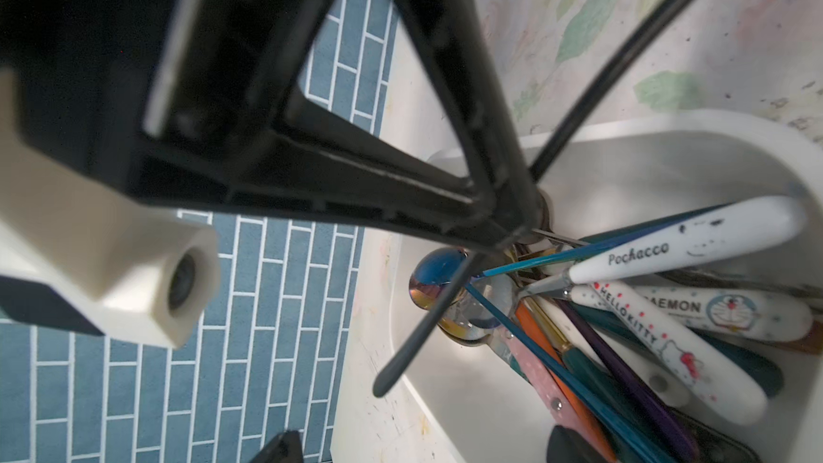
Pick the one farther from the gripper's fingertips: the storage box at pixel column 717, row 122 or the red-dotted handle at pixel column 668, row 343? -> storage box
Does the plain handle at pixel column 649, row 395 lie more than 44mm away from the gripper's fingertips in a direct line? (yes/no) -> Yes.
